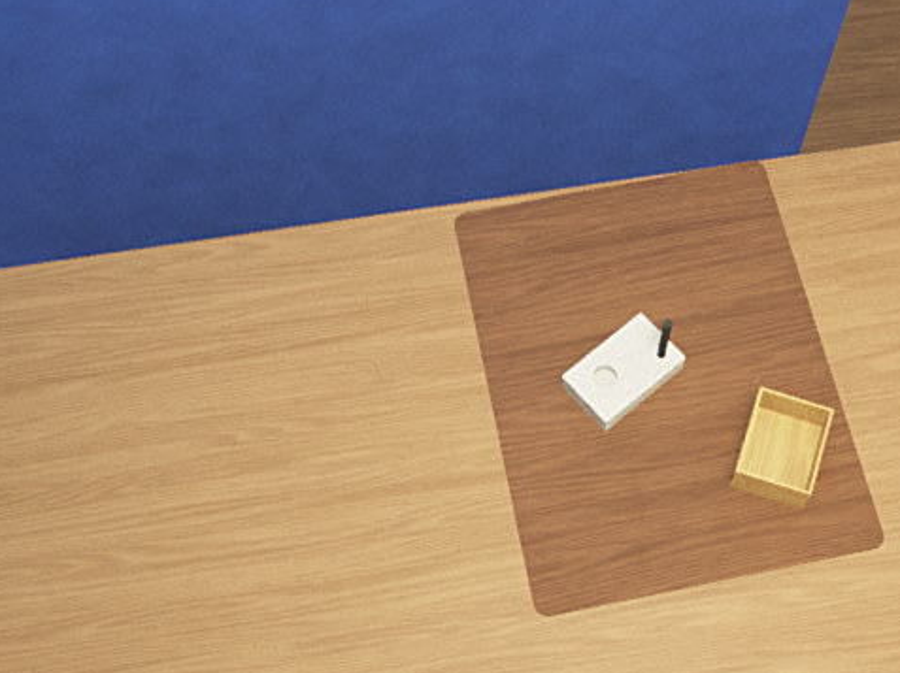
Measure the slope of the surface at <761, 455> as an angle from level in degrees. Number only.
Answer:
0
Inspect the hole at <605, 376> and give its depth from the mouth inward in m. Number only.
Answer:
0.01
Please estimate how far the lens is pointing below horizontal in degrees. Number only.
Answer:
65
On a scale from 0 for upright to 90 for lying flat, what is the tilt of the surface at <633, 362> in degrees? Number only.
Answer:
90
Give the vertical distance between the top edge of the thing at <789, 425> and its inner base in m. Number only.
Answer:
0.03
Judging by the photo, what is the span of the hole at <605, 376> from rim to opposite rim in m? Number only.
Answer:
0.02
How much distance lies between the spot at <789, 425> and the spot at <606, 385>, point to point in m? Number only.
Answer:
0.14
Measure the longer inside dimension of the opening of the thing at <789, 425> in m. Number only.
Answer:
0.06
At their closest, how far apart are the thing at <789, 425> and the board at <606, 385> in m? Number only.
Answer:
0.06
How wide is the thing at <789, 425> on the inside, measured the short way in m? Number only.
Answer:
0.05
